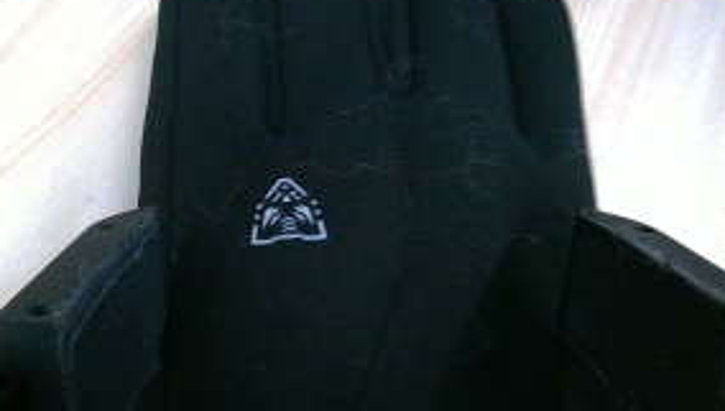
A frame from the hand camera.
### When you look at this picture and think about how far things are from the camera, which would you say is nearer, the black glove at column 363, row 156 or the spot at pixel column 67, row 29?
Comparing how far the black glove at column 363, row 156 and the spot at pixel column 67, row 29 are from the camera, the nearer is the black glove at column 363, row 156.

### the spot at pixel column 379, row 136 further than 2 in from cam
Yes.

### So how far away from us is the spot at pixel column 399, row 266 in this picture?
Seen from the camera, the spot at pixel column 399, row 266 lies at a depth of 93 mm.

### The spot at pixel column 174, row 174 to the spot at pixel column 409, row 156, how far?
A string stretched from the spot at pixel column 174, row 174 to the spot at pixel column 409, row 156 would measure 43 mm.

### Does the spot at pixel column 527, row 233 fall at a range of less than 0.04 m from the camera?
No.

